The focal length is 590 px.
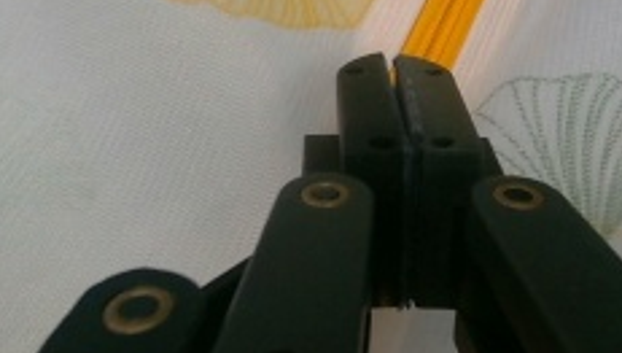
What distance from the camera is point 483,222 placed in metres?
0.064

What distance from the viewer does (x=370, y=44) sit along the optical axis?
4.43 inches

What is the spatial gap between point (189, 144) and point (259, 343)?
6.5 cm

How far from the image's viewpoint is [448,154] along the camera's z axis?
0.238ft

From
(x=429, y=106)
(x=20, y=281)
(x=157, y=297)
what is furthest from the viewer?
(x=20, y=281)

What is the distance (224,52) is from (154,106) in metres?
0.017

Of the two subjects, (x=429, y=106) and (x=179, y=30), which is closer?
(x=429, y=106)

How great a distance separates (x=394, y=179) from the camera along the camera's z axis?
0.075 m

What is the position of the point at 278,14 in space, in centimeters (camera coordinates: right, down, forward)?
(-0.6, -3.2, 11.4)

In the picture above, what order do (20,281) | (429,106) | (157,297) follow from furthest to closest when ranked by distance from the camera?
(20,281)
(429,106)
(157,297)

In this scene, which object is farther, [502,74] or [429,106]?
[502,74]

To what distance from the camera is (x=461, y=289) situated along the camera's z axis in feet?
0.248

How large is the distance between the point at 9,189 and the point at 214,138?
37 mm

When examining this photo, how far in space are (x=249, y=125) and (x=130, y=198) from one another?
0.97 inches

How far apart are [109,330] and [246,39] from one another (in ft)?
0.232

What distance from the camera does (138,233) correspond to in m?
0.106

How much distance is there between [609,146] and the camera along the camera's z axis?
108 millimetres

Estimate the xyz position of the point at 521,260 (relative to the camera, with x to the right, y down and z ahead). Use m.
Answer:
(0.021, 0.008, 0.057)

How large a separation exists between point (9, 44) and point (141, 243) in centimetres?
4.7

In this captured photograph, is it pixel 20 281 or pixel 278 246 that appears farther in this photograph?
pixel 20 281

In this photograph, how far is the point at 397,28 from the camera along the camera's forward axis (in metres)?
0.113

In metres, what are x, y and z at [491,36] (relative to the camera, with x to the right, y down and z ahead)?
(0.036, -0.028, 0.113)

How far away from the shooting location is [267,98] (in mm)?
111
